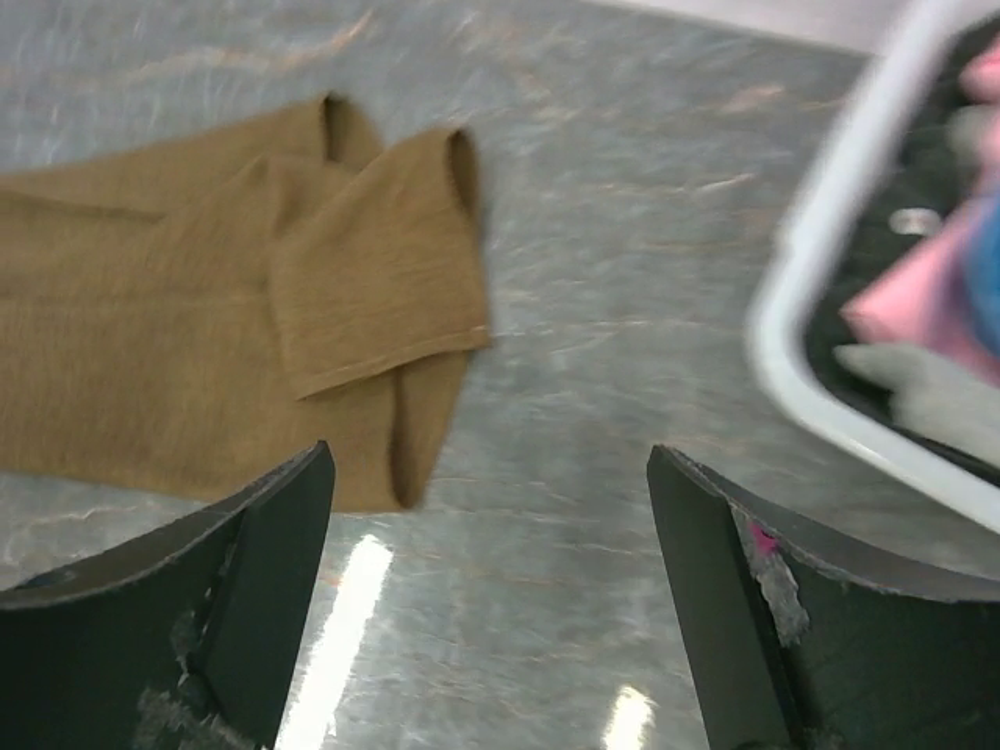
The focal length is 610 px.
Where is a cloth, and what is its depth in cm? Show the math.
Position in the image: (942, 402)
Opposite edges: (908, 428), (941, 356)
Size in the image = √((941 − 908)² + (428 − 356)²) = 79 px
Real size ≈ 2.8 cm
Depth = focal length × real size / size in the image = 610 × 2.8 / 79 = 21.6 cm
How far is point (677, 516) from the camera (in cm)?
12.7
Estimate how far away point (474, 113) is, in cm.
39.2
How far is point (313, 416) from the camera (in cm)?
33.6
